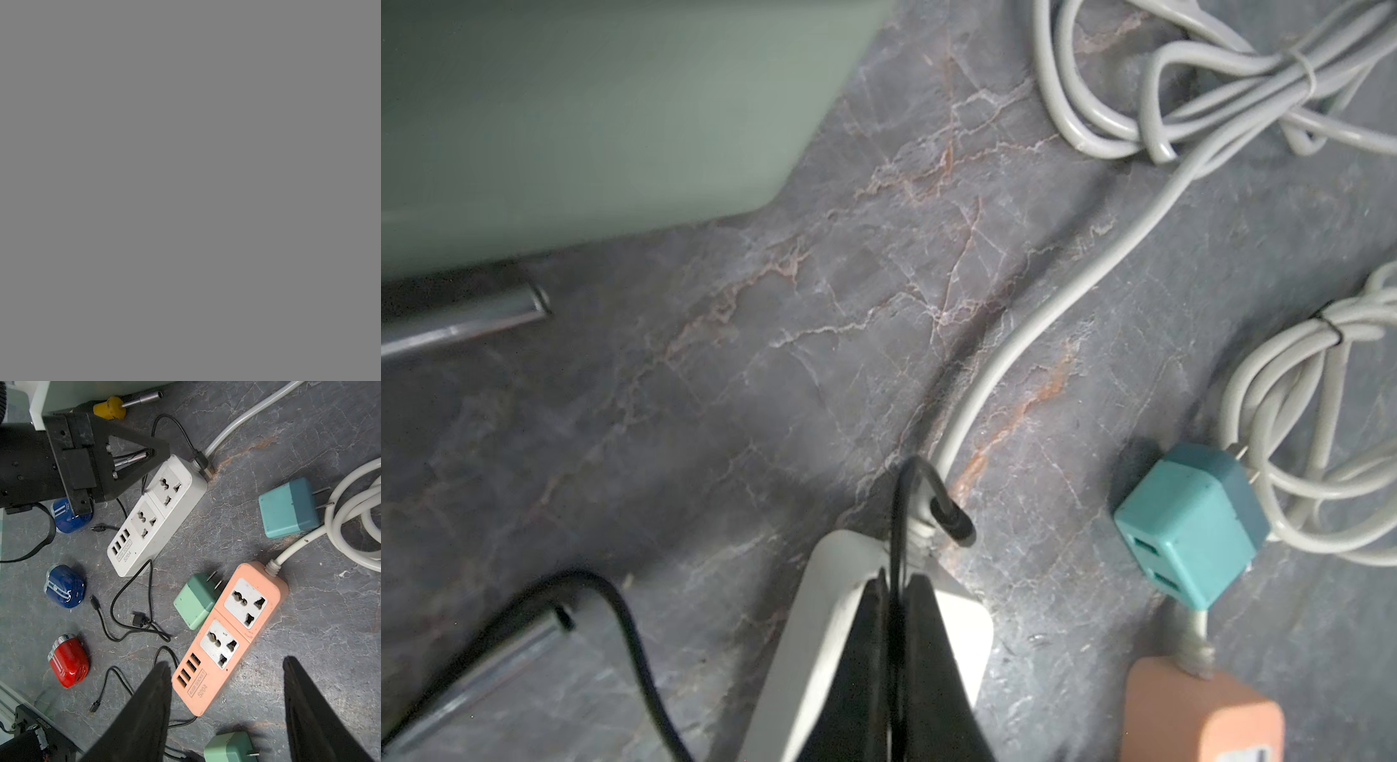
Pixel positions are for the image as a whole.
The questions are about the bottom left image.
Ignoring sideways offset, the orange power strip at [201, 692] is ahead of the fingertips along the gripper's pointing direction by 3.5in.
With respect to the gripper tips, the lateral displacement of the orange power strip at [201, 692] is 1.0in left.
